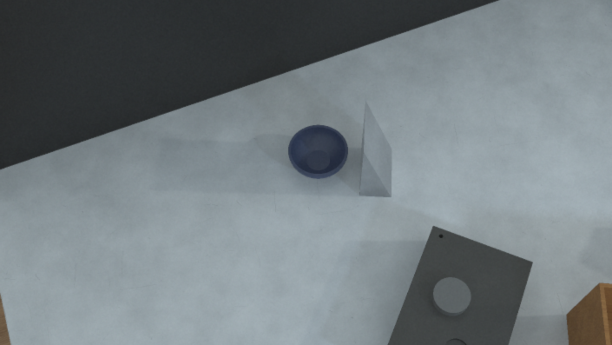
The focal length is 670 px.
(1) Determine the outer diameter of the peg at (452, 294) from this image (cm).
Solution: 5 cm
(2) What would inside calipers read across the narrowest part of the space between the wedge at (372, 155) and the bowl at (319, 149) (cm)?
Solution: 2 cm
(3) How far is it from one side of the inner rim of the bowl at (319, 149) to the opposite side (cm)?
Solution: 8 cm
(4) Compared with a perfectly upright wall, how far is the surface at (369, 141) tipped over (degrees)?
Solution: 21°
